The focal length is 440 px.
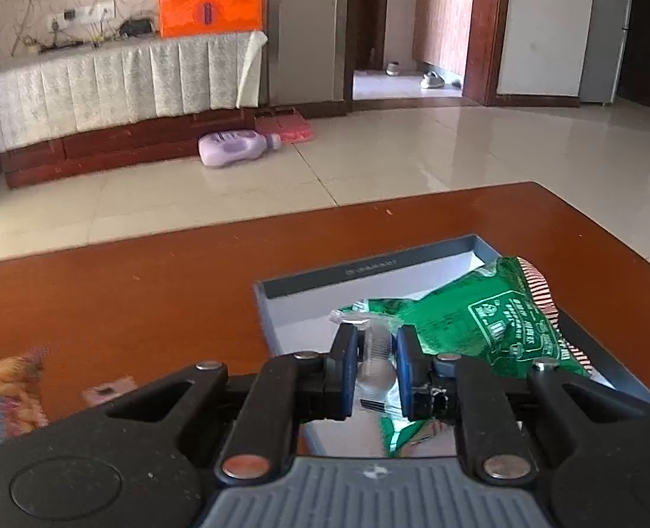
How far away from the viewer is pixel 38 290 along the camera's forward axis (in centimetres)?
32.3

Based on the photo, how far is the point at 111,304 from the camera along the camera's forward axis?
315 millimetres

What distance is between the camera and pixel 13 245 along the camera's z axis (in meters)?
1.185

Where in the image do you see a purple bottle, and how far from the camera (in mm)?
[238, 147], 1602 mm

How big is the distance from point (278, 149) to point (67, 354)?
158.1cm

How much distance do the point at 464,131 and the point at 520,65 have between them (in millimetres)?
827

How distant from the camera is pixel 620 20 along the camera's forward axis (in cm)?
230.4

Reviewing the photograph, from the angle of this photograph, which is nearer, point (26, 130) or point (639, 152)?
point (26, 130)

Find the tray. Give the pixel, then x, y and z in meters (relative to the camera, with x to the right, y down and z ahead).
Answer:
[366, 267], at (0.027, 0.003, 0.291)

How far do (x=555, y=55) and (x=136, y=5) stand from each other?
2.506 m

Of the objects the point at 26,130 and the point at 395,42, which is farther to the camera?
the point at 395,42

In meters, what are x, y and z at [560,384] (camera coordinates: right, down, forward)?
(0.047, 0.026, 0.079)

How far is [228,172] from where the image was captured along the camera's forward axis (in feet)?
5.232

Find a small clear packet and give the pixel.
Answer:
(373, 355)

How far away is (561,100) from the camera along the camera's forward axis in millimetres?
2551

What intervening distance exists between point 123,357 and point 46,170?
5.575ft

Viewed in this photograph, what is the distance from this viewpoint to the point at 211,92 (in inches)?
61.78

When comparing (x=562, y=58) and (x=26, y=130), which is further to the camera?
(x=562, y=58)

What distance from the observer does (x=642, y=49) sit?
2916mm

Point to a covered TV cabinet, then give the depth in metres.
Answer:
[117,87], 1.446 metres

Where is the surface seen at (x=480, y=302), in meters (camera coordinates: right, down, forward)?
(0.074, 0.019, 0.199)
